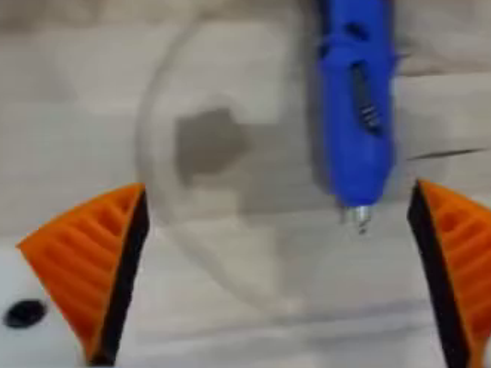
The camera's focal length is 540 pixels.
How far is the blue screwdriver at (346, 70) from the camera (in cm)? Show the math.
Physical size ≈ 5.0 cm
Endpoints: (319, 72), (394, 67)
Apparent size = √((394 - 319)² + (72 - 67)²) = 75 px
Distance = focal length × physical size / apparent size = 540 × 5.0 / 75 = 36.0 cm
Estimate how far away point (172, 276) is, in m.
0.401
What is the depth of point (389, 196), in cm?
40.7
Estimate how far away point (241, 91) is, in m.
0.383
